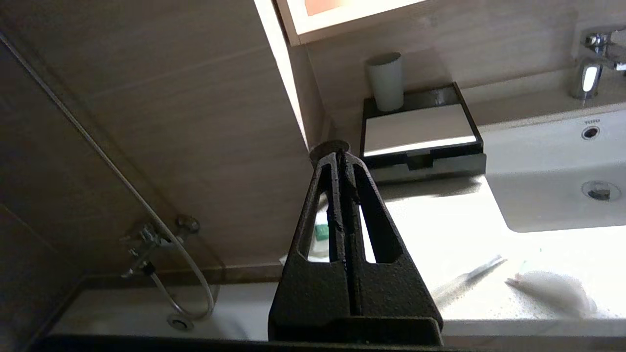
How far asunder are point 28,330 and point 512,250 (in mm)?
1304

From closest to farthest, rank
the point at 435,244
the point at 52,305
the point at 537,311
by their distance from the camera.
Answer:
the point at 537,311 → the point at 435,244 → the point at 52,305

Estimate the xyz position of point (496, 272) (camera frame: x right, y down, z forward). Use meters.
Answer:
(0.247, 0.122, 0.420)

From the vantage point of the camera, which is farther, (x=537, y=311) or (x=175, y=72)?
(x=175, y=72)

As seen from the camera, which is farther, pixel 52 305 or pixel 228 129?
pixel 52 305

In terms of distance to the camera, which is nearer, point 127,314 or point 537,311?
point 537,311

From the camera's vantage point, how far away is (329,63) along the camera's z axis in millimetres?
765

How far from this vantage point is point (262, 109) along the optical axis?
57.8 centimetres

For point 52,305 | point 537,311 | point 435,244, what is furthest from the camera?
point 52,305

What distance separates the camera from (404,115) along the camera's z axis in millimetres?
678

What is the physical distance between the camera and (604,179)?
0.654m

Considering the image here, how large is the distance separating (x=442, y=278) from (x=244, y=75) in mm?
443

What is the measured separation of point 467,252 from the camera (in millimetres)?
456

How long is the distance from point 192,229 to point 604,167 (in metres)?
0.969

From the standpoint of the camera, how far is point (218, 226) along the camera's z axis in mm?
828

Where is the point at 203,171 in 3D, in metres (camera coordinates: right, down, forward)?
(-0.239, -0.021, 0.704)

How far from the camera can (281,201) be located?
73.4cm

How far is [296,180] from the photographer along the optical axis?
2.248ft

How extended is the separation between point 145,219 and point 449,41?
87.5cm

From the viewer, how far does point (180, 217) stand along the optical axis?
82.5cm

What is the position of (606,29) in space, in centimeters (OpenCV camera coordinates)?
(60.9, -31.2, 64.6)

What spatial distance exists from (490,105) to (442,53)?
0.168 meters

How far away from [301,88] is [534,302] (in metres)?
0.513
